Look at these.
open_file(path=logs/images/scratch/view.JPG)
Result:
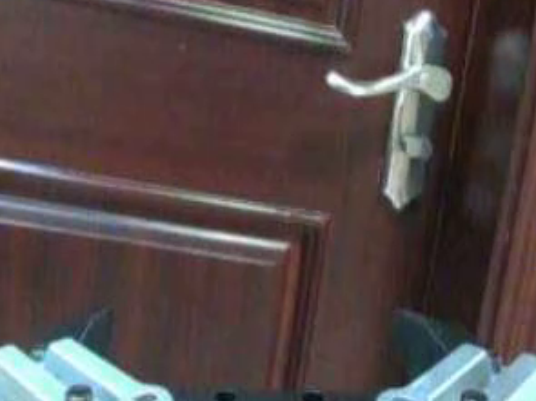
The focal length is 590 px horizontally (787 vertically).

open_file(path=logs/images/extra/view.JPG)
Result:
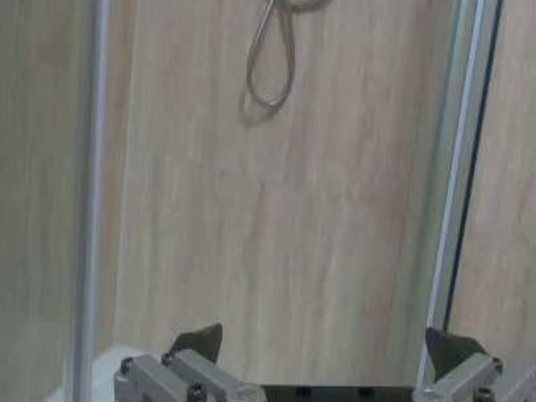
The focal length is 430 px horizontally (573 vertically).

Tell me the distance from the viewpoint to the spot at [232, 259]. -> 123.9 cm
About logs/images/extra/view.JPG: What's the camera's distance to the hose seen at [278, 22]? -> 115.9 cm
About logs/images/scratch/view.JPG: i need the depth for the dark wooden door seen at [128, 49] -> 57.1 cm
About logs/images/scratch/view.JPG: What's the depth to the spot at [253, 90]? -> 60.0 cm
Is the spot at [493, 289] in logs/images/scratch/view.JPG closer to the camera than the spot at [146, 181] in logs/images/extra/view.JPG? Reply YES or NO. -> YES
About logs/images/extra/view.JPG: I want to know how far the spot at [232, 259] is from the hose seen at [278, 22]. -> 50.6 cm
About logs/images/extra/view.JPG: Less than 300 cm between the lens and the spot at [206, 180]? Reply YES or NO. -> YES
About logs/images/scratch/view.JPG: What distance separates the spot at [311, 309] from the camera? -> 66.3 cm
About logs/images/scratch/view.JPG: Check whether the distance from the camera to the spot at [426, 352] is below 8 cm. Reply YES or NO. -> NO
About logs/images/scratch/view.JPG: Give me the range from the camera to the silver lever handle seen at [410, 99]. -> 60.5 cm
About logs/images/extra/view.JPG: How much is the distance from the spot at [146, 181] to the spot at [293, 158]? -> 43.1 cm
